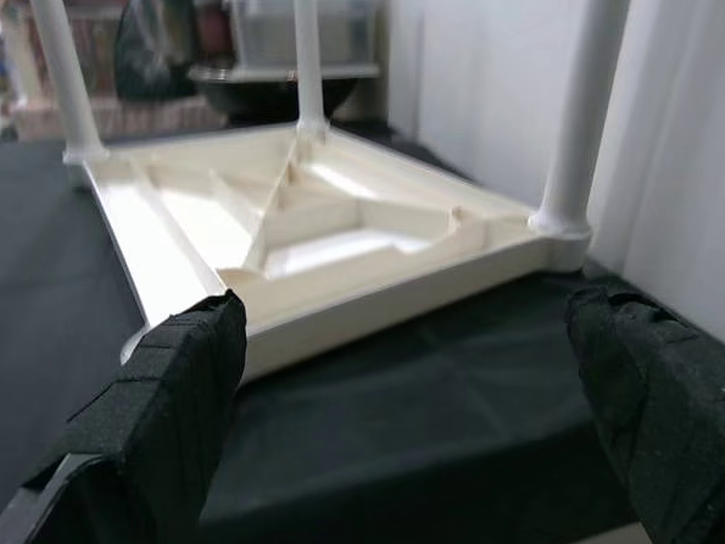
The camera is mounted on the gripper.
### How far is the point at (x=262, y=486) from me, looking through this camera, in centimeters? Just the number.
24.1

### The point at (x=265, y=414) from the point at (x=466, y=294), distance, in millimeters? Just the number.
173

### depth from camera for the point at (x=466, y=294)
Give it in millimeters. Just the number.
374

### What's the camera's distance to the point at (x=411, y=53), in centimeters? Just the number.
83.6

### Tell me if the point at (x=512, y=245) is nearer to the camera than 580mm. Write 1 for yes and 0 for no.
1

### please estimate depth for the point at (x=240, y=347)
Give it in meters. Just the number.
0.105

